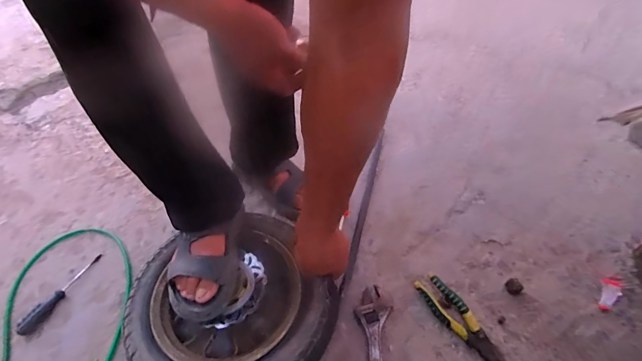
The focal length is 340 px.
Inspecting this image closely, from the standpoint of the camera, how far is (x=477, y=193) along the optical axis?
873 millimetres

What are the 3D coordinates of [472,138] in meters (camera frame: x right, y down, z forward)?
(0.438, -0.121, 1.034)

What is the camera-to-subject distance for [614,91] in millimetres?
1179

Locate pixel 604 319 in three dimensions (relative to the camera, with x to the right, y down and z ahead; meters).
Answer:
(0.504, 0.250, 0.649)

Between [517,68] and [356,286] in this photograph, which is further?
[517,68]

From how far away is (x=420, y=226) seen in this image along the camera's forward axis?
81.0 centimetres

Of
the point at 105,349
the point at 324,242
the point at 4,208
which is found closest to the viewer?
the point at 324,242

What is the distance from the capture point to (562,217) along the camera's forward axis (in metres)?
0.804

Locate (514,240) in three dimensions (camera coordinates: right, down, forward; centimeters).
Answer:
(42.0, 13.1, 77.9)

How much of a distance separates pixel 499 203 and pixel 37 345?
102.1 centimetres

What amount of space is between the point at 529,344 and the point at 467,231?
0.251m

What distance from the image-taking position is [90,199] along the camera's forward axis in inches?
33.74

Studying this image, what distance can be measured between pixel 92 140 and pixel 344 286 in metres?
0.878

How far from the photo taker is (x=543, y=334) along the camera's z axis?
63.2 centimetres

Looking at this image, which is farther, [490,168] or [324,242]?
[490,168]

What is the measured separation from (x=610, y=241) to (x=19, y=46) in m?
2.224

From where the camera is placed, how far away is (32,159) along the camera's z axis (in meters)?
0.954

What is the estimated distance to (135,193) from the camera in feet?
2.850

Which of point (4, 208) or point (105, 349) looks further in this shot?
point (4, 208)

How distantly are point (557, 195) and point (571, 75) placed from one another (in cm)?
60.9

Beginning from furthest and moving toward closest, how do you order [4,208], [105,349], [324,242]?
[4,208] > [105,349] > [324,242]

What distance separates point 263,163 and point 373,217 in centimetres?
29.6

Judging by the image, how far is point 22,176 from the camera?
90.7cm
